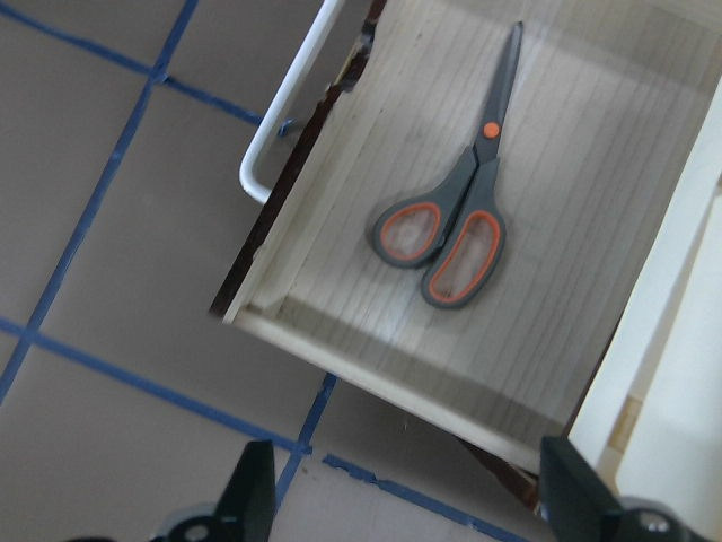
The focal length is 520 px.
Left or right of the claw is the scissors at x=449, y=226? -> Right.
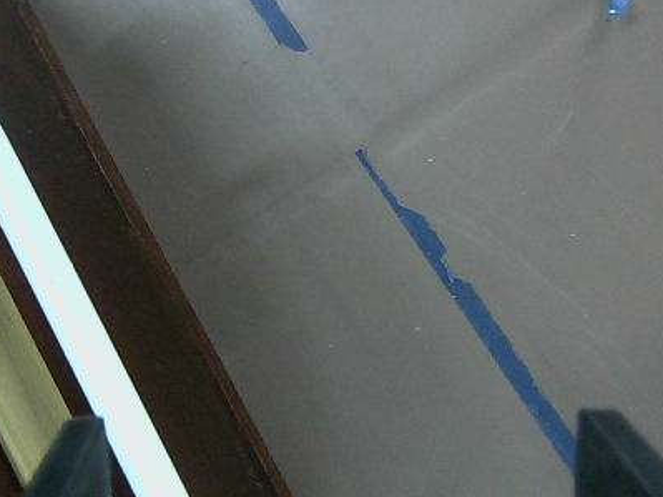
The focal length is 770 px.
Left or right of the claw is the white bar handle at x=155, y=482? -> Left.
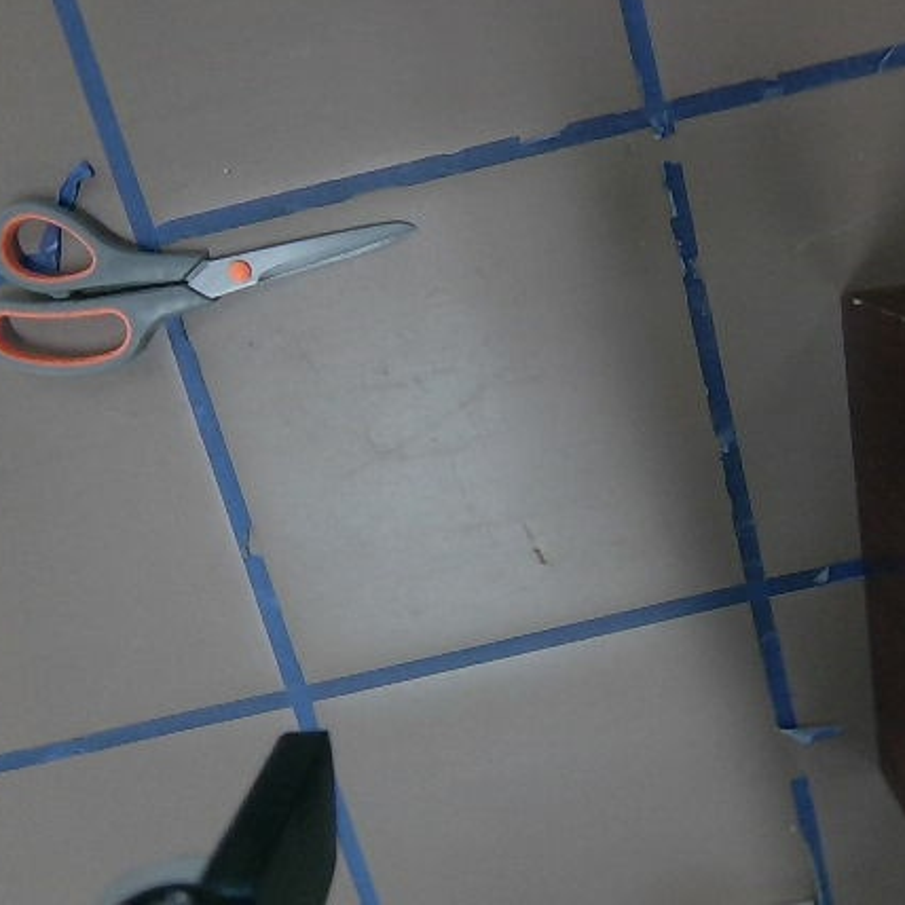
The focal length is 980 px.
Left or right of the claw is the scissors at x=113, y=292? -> Left.
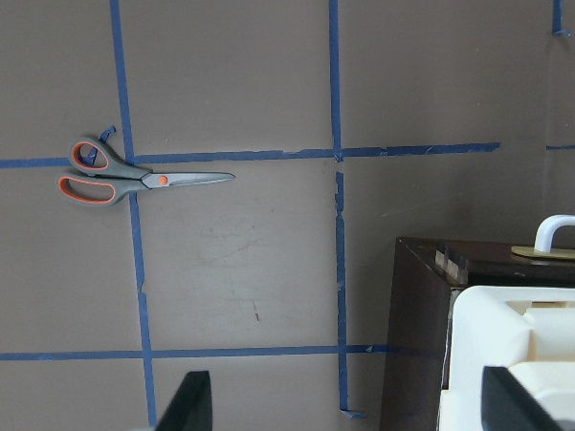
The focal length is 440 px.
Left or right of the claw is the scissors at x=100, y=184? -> Left.
